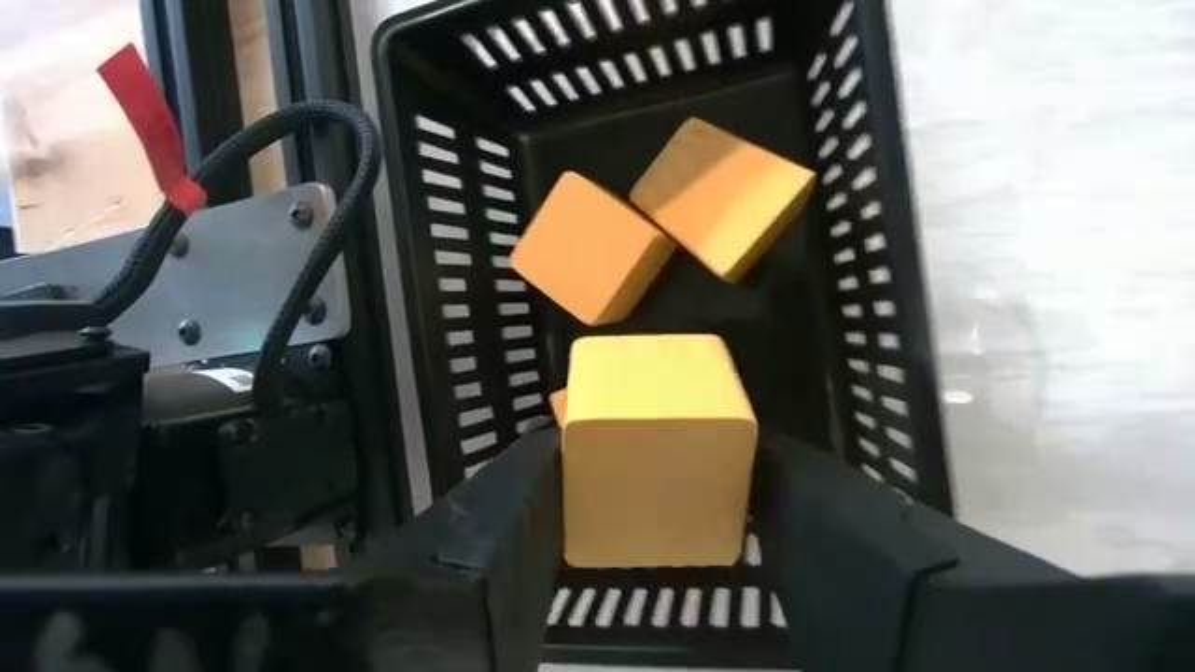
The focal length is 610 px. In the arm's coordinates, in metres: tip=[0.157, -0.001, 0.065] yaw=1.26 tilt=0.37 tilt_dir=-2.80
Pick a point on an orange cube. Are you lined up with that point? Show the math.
Orange cube: at (658, 448)
Going straight down, the gripper lands at: (658, 446)
Gap right in the picture ≈ 0.003 m
Gap up in the picture ≈ 0.004 m
Picture right, in the arm's axes = (cos(yaw), sin(yaw)) = (cos(1.26), sin(1.26)) = (0.306, 0.952)
Picture up, in the arm's axes = (-sin(yaw), cos(yaw)) = (-0.952, 0.306)
Move = gap right · picture right + gap up · picture up = 0.003 · (0.306, 0.952) + 0.004 · (-0.952, 0.306) = (-0.003, 0.004) m
New position = tip + move = (0.157, -0.001) + (-0.003, 0.004) = (0.154, 0.003) m
Length of the move = √((-0.003)² + 0.004²) = 0.005 m
Lined up (within 0.02 m)? 0.005 < 0.02, so yes
